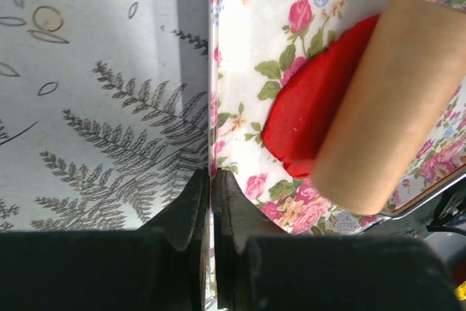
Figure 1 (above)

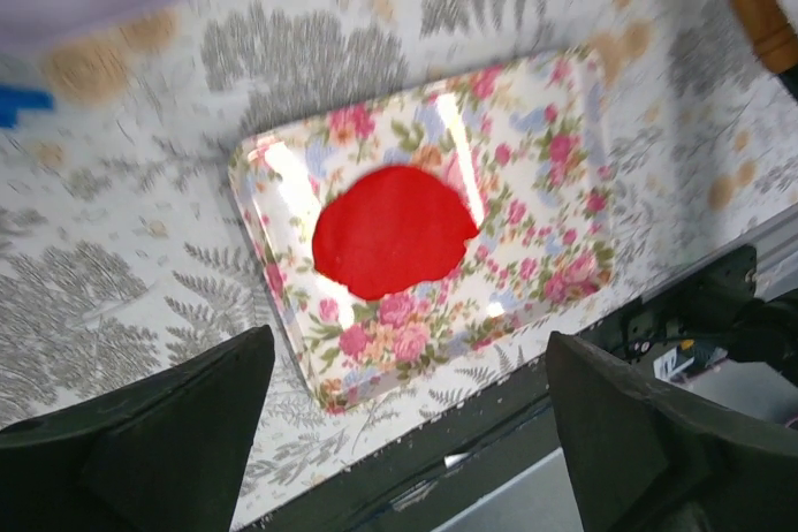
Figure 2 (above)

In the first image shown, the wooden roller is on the right.
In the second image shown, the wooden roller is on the right.
